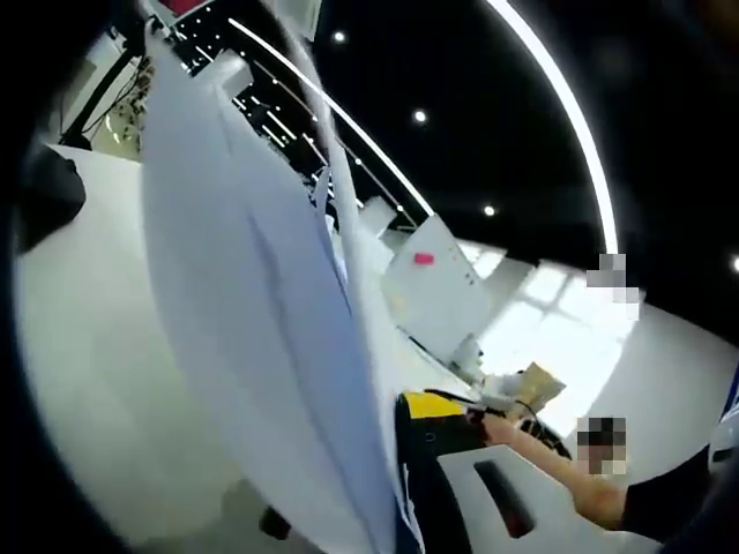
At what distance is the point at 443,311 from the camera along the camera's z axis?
1493mm

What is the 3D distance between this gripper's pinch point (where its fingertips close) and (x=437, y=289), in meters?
1.328

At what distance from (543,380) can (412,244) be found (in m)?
1.297

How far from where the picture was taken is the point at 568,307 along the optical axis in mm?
2336

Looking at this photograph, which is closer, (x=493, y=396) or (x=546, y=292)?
(x=493, y=396)

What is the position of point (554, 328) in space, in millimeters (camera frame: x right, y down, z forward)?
(1898, 575, 2311)

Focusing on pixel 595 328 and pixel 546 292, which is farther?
pixel 546 292

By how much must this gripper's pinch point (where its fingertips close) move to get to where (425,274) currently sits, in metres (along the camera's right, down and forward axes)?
(0.200, -0.075, 1.234)

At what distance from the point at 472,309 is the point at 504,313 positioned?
5.392 feet

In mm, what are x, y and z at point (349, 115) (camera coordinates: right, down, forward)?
(-675, -2674, 3332)

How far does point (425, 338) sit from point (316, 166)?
249.5 cm

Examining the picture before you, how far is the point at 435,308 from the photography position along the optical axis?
1.461m

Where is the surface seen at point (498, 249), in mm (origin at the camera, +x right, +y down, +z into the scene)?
(1812, -480, 3802)

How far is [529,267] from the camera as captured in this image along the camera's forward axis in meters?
3.132

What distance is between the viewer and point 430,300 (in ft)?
4.668

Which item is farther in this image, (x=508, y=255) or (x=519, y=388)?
(x=508, y=255)

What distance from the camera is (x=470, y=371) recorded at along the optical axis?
2.409 meters

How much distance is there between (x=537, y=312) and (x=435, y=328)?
1.887m

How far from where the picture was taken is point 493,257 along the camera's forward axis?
12.308 ft

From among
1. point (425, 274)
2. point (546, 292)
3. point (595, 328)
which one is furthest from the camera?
point (546, 292)

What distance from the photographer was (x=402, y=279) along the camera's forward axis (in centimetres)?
130.1

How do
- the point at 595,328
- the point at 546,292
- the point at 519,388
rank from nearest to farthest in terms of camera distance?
1. the point at 519,388
2. the point at 595,328
3. the point at 546,292

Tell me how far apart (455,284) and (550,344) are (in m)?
1.727

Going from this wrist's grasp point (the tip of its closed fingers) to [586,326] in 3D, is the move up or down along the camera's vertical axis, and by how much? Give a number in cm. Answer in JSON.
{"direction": "down", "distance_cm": 47.8}

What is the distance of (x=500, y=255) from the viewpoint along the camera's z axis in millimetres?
3672

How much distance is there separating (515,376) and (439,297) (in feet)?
3.575
